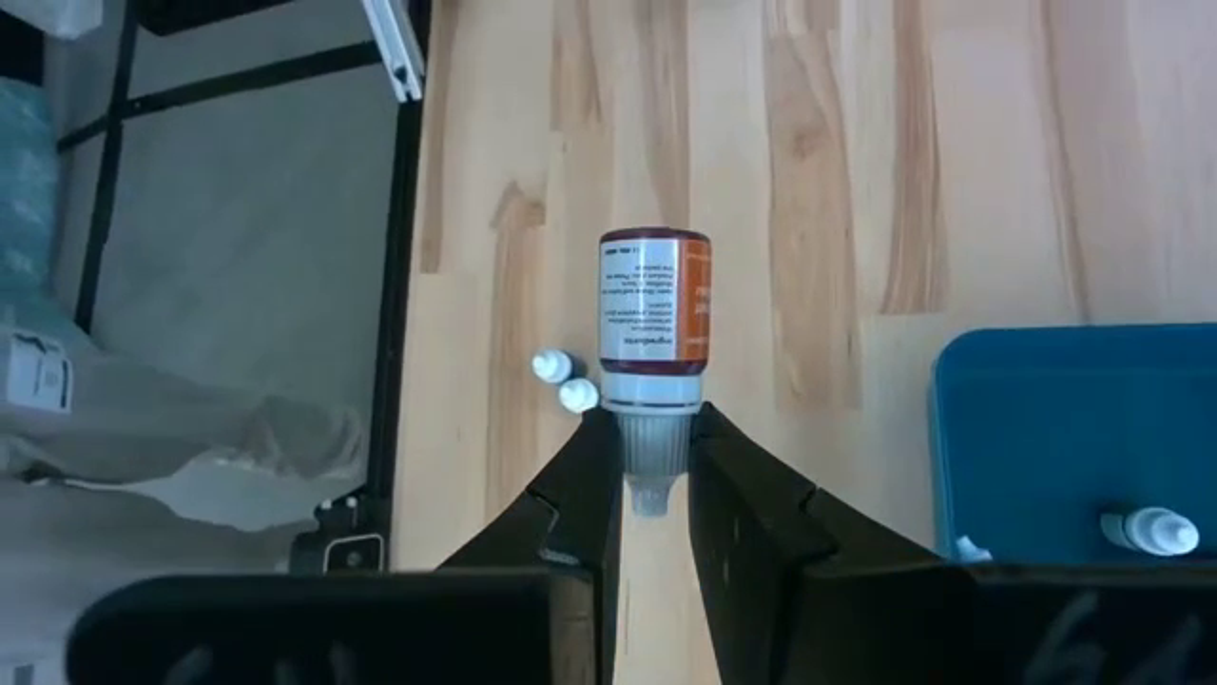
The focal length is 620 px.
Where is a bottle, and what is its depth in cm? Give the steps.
Location: (653, 257)
Edge pixels: (655, 229), (655, 514)
Apparent size = 514 - 229 = 285 px
Real size ≈ 4.7 cm
Depth = focal length · real size / apparent size = 620 · 4.7 / 285 = 10.2 cm
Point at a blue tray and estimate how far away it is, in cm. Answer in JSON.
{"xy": [1071, 408], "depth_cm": 27.9}
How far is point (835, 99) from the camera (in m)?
0.340
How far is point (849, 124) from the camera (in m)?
0.336
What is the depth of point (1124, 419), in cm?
27.2
